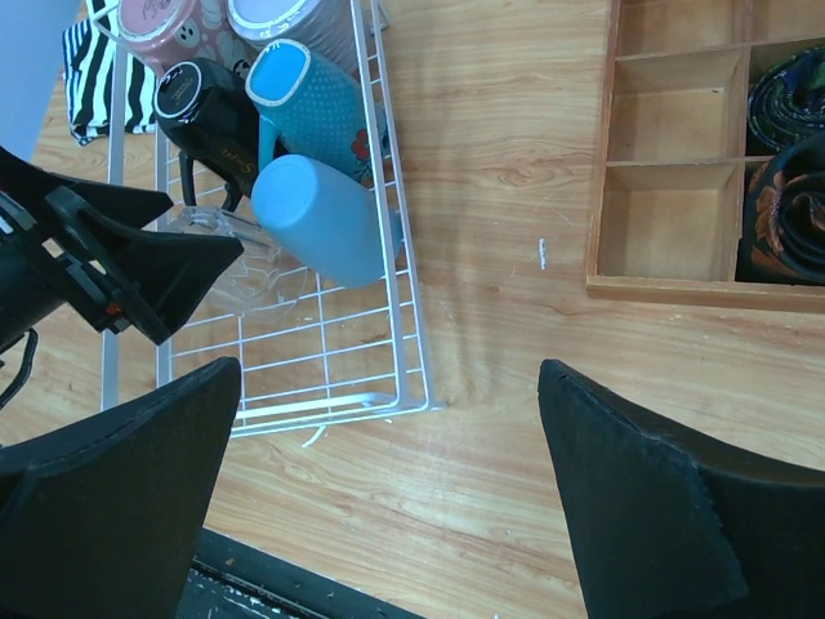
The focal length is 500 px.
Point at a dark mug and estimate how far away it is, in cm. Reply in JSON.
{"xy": [204, 110], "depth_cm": 36.6}
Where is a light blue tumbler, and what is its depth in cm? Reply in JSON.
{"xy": [313, 209], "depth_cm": 31.4}
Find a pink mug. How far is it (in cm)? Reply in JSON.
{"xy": [168, 32], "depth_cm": 38.8}
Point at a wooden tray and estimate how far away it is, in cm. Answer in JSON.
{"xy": [686, 58], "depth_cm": 35.4}
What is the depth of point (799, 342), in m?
0.328
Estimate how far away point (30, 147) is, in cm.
74.4
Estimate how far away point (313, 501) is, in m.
0.433
